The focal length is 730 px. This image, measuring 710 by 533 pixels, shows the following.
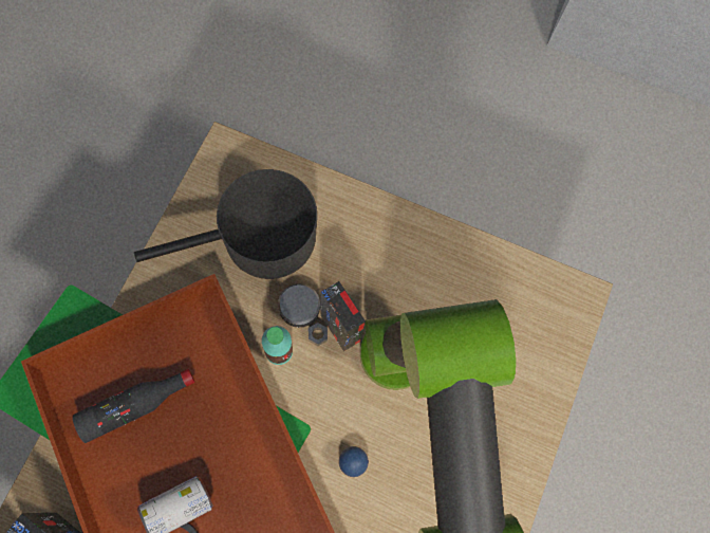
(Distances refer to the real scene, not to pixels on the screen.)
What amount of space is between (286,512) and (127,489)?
0.306 metres

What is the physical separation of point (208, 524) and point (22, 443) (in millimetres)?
995

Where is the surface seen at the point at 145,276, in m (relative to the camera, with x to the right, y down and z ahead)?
(-0.437, 0.021, 1.493)

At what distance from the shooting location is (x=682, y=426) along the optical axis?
7.149 ft

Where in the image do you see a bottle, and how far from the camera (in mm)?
(127, 406), 1348 mm

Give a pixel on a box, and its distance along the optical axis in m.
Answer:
(341,316), 1.306 m

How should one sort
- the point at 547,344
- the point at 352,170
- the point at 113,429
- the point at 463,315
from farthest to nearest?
the point at 352,170
the point at 547,344
the point at 113,429
the point at 463,315

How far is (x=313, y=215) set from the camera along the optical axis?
150.2 cm

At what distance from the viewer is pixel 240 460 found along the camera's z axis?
4.547 feet

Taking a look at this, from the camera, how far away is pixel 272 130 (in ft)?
7.930

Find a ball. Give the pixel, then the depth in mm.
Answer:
(353, 461), 1345 mm

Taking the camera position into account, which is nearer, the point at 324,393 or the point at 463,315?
the point at 463,315

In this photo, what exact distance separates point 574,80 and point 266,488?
5.967ft

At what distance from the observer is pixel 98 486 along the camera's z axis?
1.357 meters

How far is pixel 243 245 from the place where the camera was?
152.1cm

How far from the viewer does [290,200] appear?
155.8 cm

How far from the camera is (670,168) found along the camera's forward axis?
8.017ft

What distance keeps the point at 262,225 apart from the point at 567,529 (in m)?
1.264

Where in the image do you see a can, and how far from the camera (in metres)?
(175,507), 1.276 metres

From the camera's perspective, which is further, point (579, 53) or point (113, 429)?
point (579, 53)

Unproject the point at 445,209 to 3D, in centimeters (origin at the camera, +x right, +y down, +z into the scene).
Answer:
(29.0, -18.3, 235.8)
